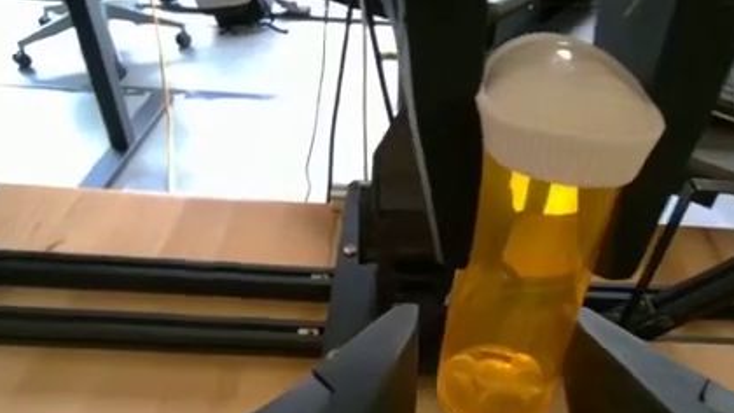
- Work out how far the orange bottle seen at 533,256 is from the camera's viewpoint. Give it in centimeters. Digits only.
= 9.1
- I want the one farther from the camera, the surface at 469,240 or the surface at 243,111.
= surface at 243,111
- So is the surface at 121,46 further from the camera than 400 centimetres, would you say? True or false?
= false
